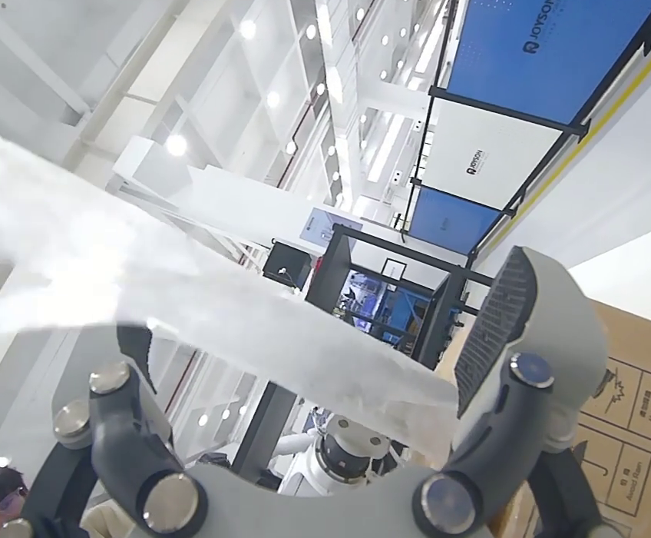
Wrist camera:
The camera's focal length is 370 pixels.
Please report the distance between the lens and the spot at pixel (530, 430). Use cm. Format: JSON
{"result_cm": 6.6}
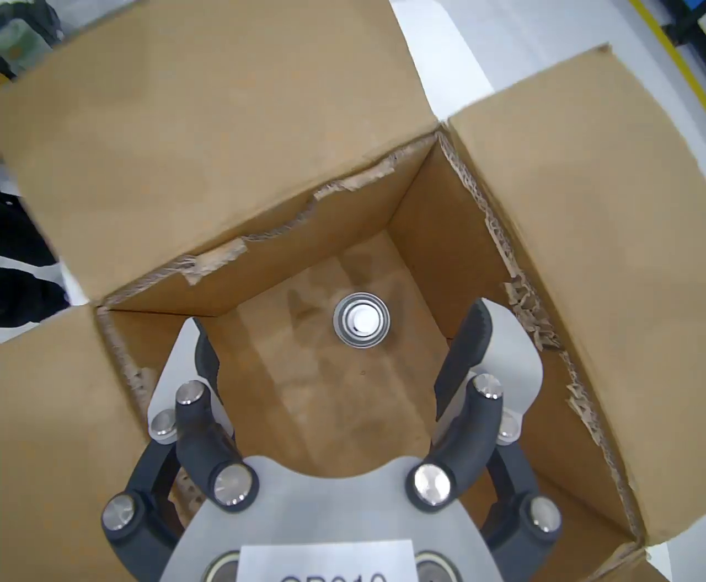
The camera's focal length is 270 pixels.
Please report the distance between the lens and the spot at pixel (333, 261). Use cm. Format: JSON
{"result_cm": 30.4}
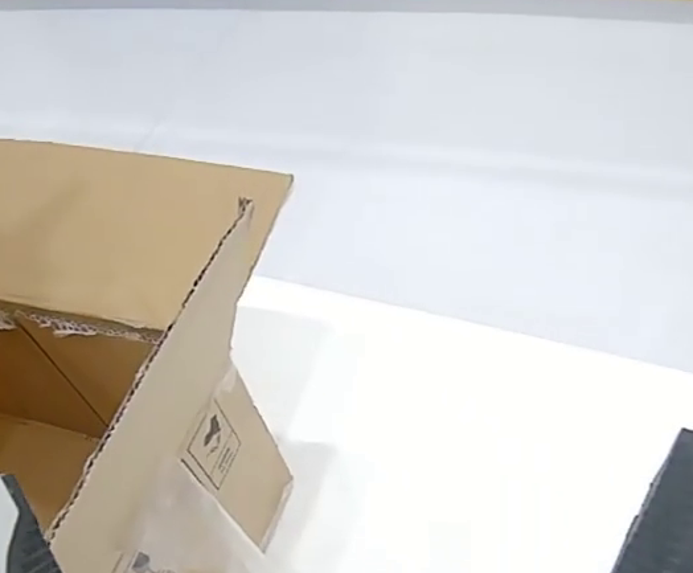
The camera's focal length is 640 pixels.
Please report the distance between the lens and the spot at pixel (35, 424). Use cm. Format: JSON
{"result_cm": 52.8}
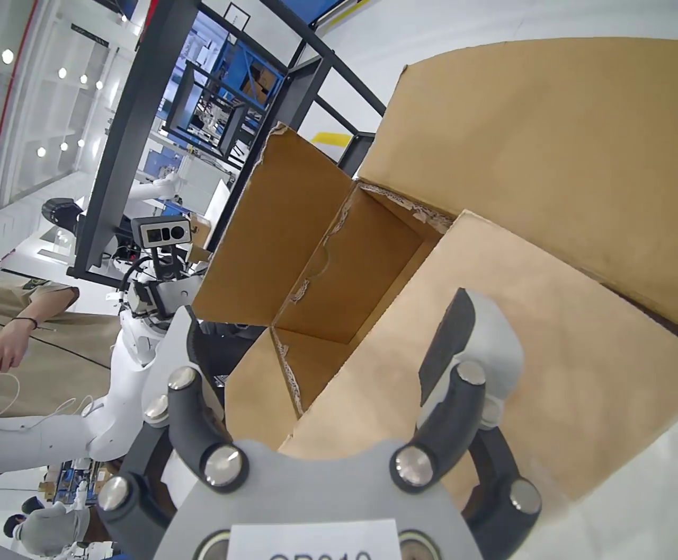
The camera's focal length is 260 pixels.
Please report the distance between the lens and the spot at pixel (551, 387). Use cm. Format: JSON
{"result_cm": 10.4}
